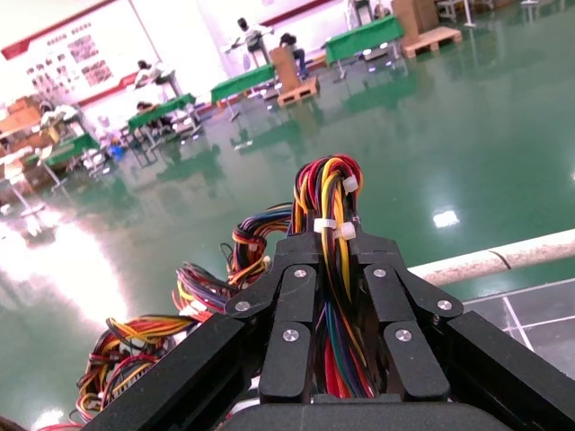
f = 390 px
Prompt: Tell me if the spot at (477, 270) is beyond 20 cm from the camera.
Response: Yes.

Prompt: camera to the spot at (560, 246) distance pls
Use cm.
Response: 40.9 cm.

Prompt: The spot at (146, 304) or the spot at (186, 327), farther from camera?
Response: The spot at (146, 304).

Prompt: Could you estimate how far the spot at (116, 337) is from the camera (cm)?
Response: 36.1 cm.

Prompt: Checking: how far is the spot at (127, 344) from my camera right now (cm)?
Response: 36.1 cm.

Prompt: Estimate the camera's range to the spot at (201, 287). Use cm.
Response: 34.3 cm.

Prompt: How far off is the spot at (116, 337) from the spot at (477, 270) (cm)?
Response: 38.1 cm.

